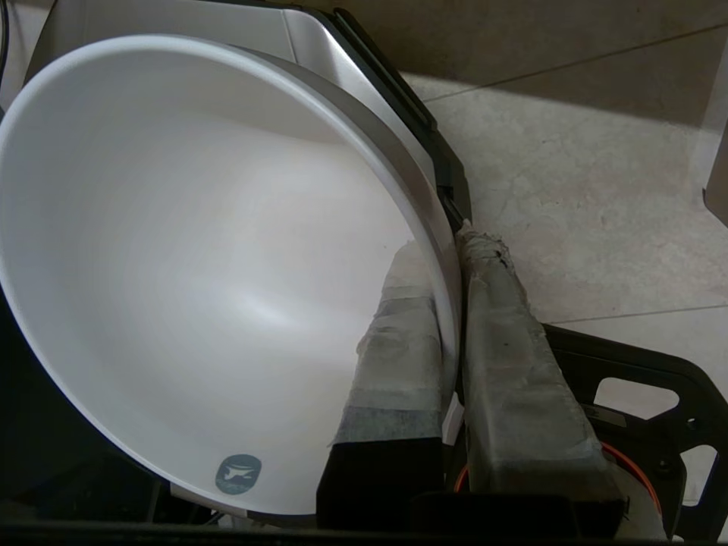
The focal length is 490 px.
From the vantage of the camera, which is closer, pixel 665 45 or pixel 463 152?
pixel 665 45

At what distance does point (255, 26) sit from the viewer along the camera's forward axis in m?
0.411

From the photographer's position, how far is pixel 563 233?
0.628 metres

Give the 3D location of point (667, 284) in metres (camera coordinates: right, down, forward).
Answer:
(0.399, 0.015, 0.607)

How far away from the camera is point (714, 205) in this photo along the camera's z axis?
1.590 feet

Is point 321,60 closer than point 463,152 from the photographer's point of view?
Yes

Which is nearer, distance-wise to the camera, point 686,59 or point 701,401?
point 701,401

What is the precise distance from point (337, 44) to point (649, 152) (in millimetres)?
397

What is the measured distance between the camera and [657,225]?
22.97 inches

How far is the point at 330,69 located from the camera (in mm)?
404

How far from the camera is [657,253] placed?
1.955ft

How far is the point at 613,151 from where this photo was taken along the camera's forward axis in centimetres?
56.8

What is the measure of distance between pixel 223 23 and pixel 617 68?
0.423 m

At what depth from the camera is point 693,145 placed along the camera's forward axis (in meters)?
0.536

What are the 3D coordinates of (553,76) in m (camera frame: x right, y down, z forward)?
(0.225, -0.232, 0.560)

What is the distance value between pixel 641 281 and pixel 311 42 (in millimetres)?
504

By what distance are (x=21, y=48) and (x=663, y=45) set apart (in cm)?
88.9
